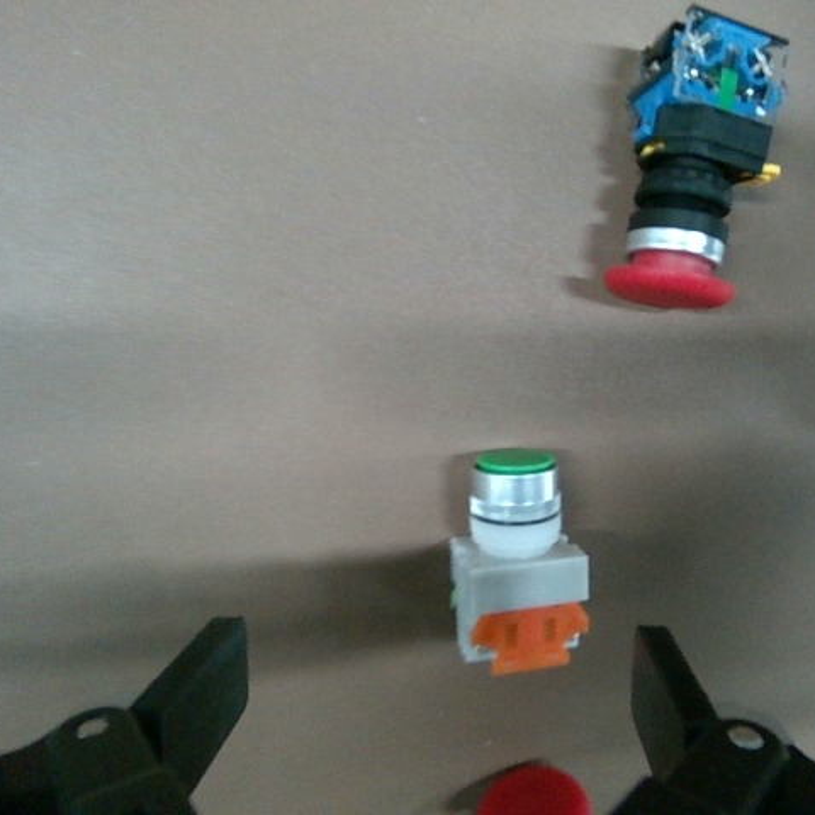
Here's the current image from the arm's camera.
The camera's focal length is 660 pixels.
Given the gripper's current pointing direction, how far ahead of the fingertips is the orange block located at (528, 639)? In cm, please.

2.9 cm

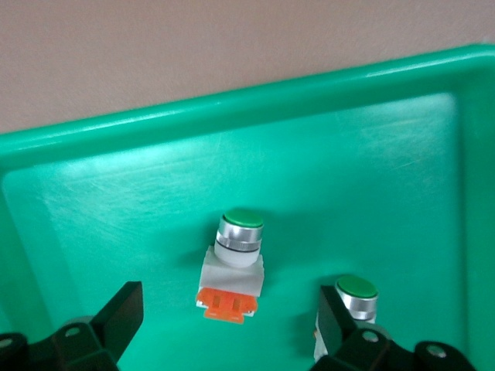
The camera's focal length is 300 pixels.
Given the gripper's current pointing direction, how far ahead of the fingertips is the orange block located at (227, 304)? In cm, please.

1.1 cm

